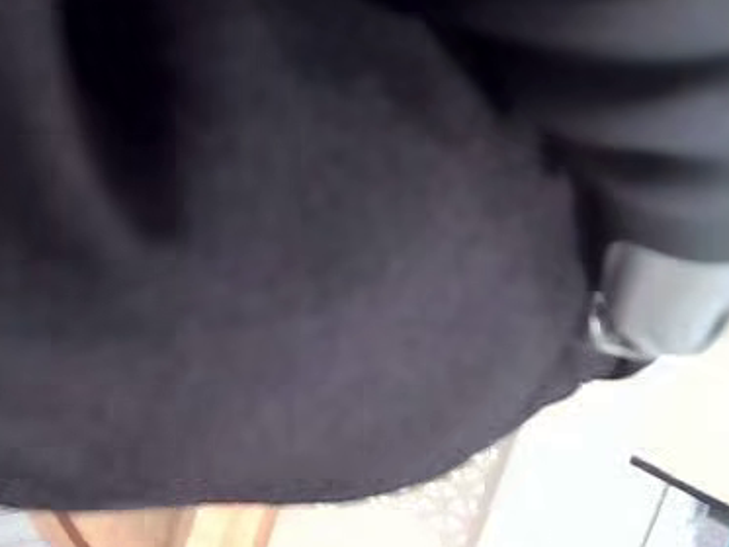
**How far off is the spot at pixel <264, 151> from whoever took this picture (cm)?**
8.7

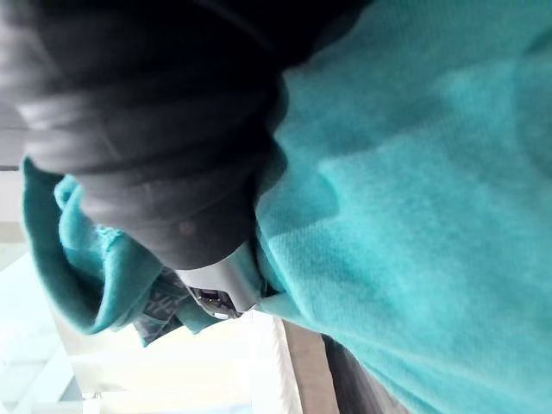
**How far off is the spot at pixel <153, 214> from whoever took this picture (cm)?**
7.0

